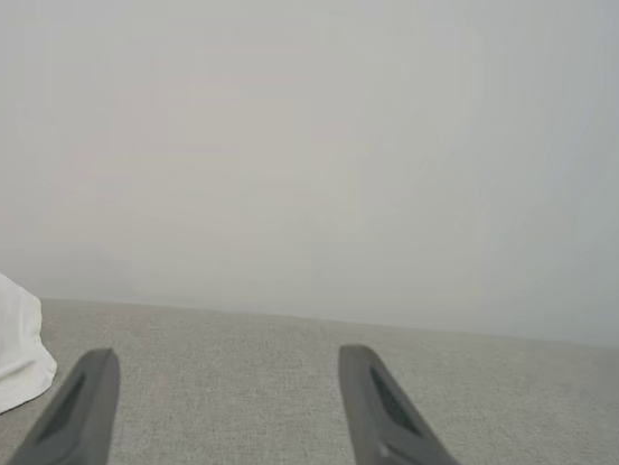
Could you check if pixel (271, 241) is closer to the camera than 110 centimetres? Yep
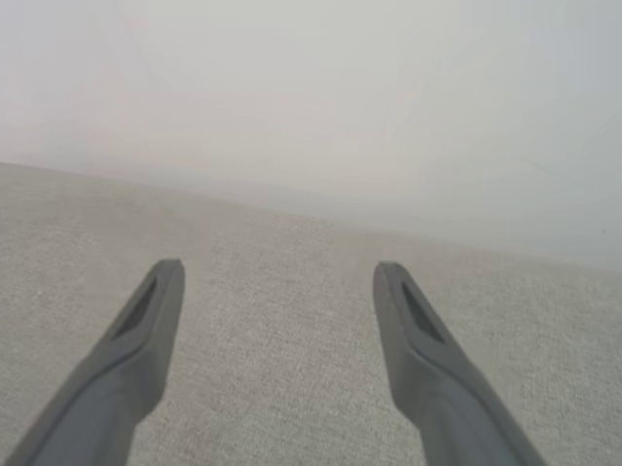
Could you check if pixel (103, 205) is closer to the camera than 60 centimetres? Yep
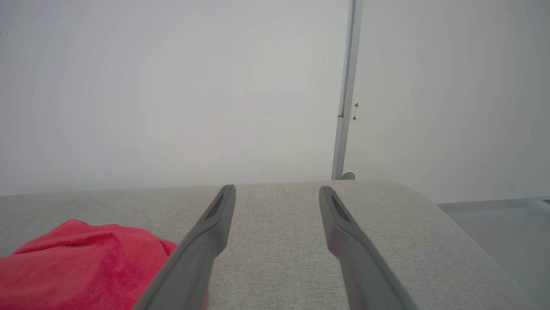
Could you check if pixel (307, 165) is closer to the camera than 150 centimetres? Yep
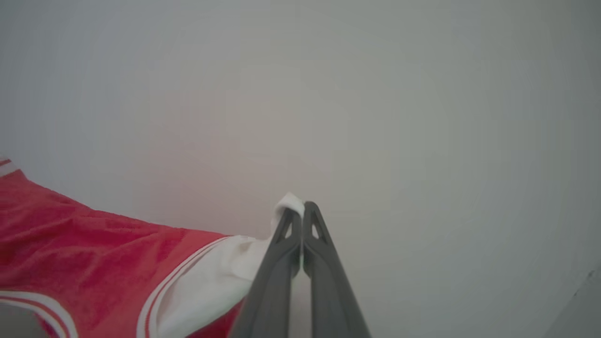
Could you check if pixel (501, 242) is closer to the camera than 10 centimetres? Nope
